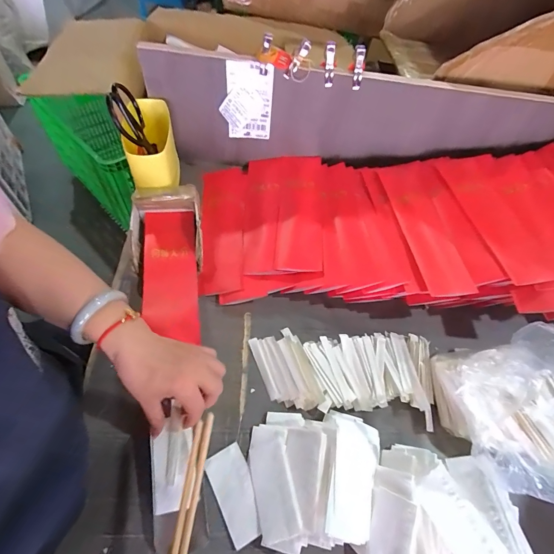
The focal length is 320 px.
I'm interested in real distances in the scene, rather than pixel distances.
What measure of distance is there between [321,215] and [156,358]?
35.3cm

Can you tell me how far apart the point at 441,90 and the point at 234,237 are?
43.1cm

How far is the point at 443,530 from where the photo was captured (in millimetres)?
332

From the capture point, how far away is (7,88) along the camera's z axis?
155.8cm

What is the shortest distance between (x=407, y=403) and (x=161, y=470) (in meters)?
0.32

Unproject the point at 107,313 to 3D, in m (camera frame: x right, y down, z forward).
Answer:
(-0.180, 0.039, 0.350)

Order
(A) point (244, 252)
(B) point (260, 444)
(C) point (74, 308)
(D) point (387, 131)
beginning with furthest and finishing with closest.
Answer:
1. (D) point (387, 131)
2. (A) point (244, 252)
3. (B) point (260, 444)
4. (C) point (74, 308)

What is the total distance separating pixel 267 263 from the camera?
523 millimetres

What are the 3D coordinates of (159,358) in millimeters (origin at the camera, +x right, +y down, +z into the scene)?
(-123, 86, 343)

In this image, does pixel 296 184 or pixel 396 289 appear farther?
pixel 296 184

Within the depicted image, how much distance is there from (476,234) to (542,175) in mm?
195

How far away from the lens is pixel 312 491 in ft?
1.14

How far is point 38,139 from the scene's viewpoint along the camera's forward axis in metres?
1.57

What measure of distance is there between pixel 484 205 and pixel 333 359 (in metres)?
0.37

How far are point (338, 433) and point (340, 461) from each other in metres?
0.03

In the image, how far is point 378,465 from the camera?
0.38 m

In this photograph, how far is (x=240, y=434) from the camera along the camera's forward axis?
40.5cm

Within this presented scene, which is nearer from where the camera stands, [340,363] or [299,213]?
[340,363]

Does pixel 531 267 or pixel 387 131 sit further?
pixel 387 131

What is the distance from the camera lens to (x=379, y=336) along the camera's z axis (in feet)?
1.59

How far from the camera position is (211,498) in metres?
0.37

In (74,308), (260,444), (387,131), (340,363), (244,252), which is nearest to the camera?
(74,308)

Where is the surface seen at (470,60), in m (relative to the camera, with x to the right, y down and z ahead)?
(0.336, -0.375, 0.559)
